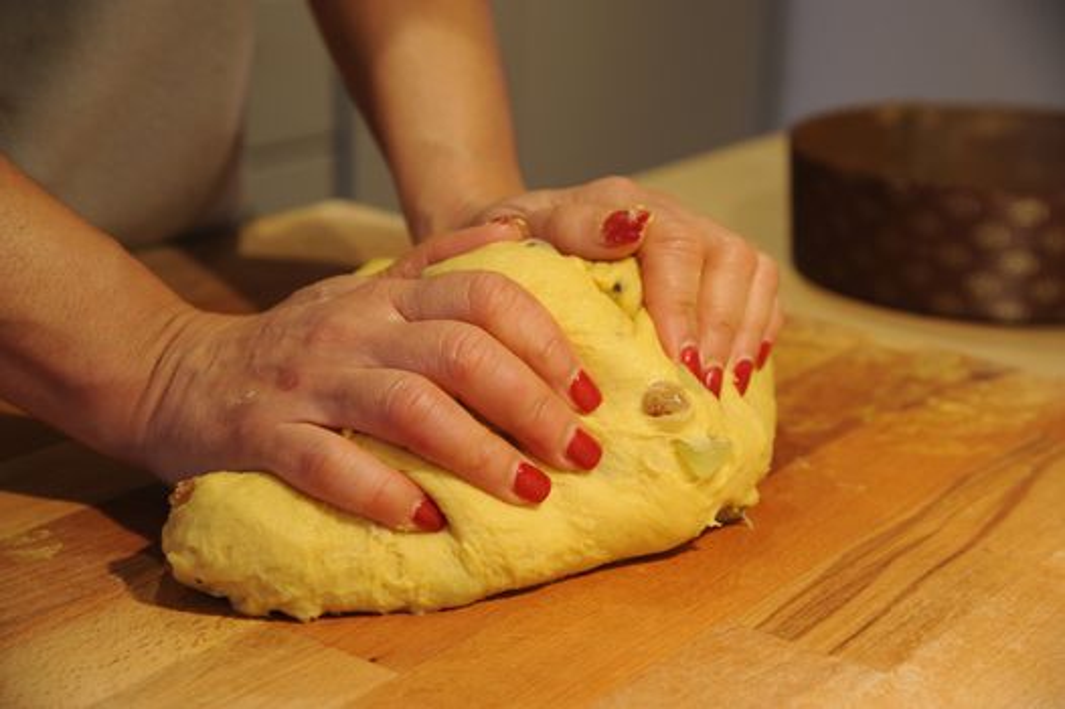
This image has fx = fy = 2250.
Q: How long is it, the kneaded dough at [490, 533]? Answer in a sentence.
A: Taking its longest dimension, the kneaded dough at [490, 533] measures about 22.5 centimetres.
